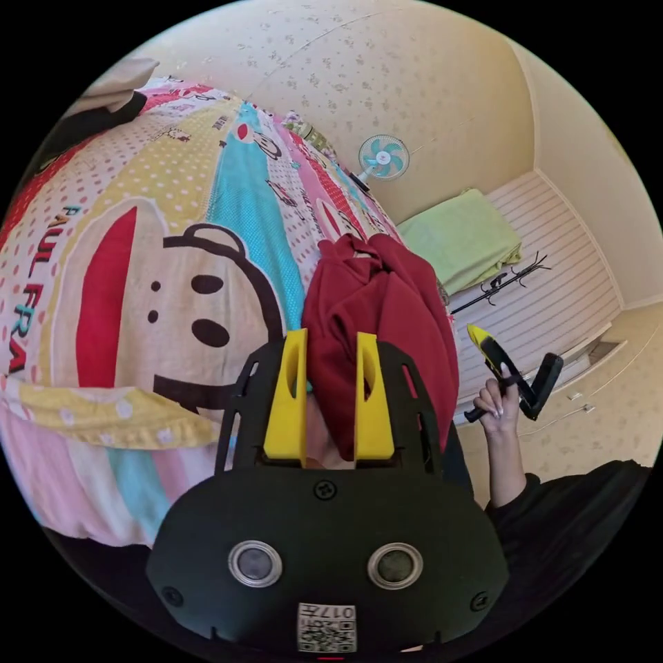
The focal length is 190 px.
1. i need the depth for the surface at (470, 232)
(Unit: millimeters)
1826 mm.
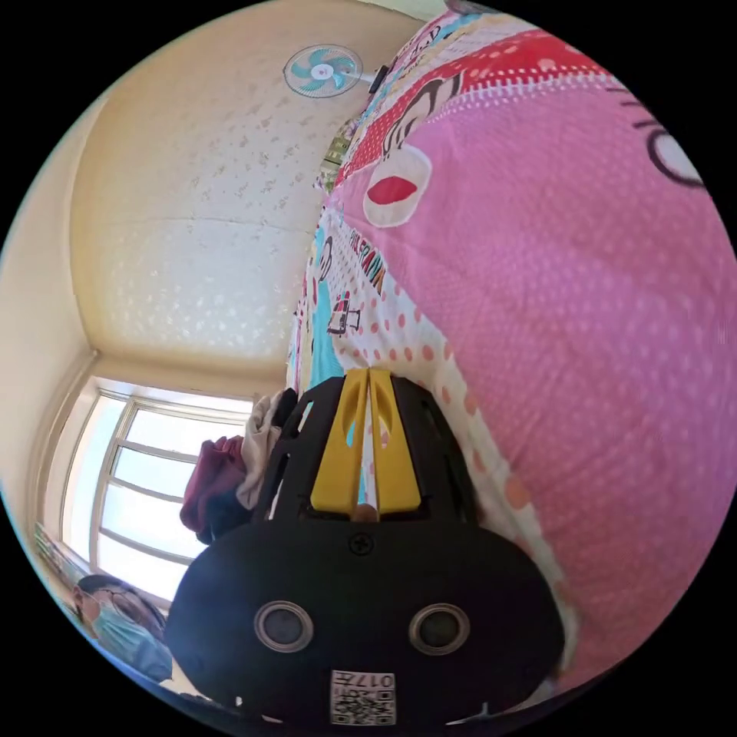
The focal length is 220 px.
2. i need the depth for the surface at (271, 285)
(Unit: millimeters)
1507 mm.
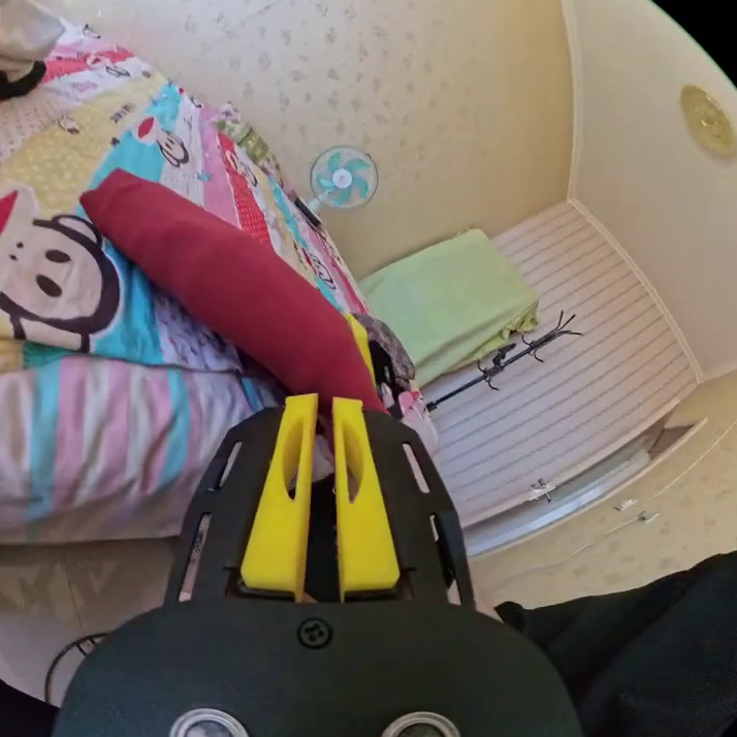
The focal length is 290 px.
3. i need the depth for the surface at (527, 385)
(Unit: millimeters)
2593 mm.
